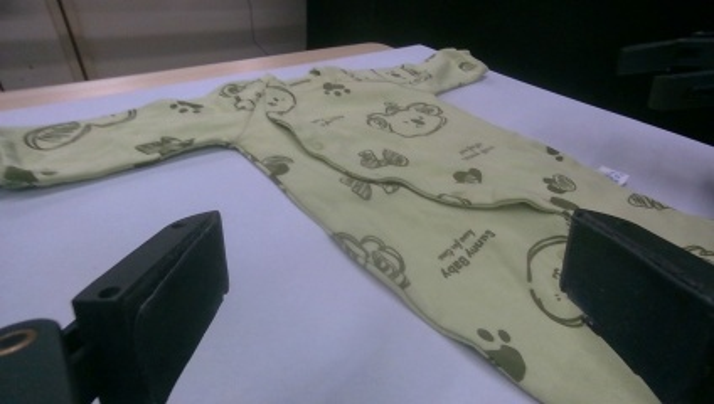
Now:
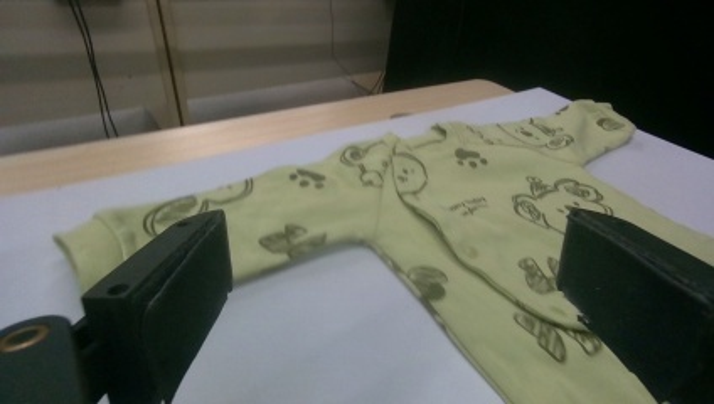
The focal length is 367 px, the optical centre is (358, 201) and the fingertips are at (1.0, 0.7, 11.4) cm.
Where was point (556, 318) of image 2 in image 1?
[373, 178]
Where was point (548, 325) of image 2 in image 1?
[363, 182]
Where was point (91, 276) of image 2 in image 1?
out of view
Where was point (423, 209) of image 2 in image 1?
[283, 121]
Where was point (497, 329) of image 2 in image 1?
[324, 186]
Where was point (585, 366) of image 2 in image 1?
[384, 200]
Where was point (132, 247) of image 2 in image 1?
[12, 152]
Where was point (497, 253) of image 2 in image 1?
[342, 147]
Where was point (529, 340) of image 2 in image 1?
[346, 189]
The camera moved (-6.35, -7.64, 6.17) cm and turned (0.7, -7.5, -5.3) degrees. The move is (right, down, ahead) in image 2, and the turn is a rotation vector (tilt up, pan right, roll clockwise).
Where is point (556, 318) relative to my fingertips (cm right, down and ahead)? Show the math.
Match in image 1: (373, 178)
Lens distortion: small
With the camera's turn undone = (373, 178) rotated by (-0.7, 7.5, 5.3) degrees = (423, 186)
Disparity in x = 423 - 556 = -133 px
Pixels from centre = 423 - 358 = 65 px
Depth = (focal length · move right - pixels from centre · move ahead) / disparity = (367 · (-6.35) - 65 · 6.17) / (-133) = (-2330.45 - 401.05) / (-133) = -2731.5 / (-133) = 20.5 cm
Right of the camera ≈ 11.2 cm
Down from the camera ≈ 6.7 cm
Offset = (right, down, depth) - fingertips = (11.2, 6.7, 20.5) - (1.0, 0.7, 11.4) = (10.2, 6.0, 9.1) cm
Is that point where the fingertips would close? no
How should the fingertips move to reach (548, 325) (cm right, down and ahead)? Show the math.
Match in image 1: (363, 182)
Lens distortion: small
With the camera's turn undone = (363, 182) rotated by (-0.7, 7.5, 5.3) degrees = (413, 189)
Disparity in y = 189 - 325 = -136 px
Pixels from centre = 189 - 201 = -12 px
Depth = (focal length · move down - pixels from centre · move ahead) / disparity = (367 · (-7.64) - (-12) · 6.17) / (-136) = (-2803.88 - (-74.04)) / (-136) = -2729.84 / (-136) = 20.1 cm
Right of the camera = (x - centre x) · depth / focal length = (548 - 358) · 20.1 / 367 = 10.4 cm
Down from the camera = (y - centre y) · depth / focal length = (325 - 201) · 20.1 / 367 = 6.8 cm
Offset = (right, down, depth) - fingertips = (10.4, 6.8, 20.1) - (1.0, 0.7, 11.4) = (9.4, 6.1, 8.7) cm
Is that point where the fingertips would close? no
